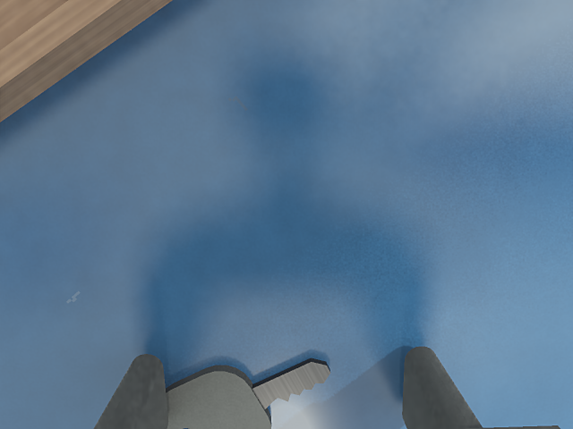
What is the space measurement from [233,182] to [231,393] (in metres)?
0.054

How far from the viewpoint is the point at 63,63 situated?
8.9 cm

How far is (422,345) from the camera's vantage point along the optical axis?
113 mm

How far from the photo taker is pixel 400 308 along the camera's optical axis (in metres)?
0.111

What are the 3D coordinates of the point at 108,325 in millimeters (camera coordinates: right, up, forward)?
(-45, -28, 111)

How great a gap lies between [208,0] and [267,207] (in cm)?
4.7

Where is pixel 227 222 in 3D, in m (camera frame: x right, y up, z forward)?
(-0.014, -0.002, 0.105)

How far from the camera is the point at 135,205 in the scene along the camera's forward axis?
10.4 centimetres

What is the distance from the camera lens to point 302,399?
0.384ft

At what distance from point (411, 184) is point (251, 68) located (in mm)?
45

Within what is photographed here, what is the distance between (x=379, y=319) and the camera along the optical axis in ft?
0.365

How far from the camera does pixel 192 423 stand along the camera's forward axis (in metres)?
0.115

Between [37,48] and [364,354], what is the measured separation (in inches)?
3.90

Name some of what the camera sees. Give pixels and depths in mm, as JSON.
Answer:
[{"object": "key", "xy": [236, 396], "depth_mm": 113}]

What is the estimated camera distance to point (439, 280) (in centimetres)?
10.9
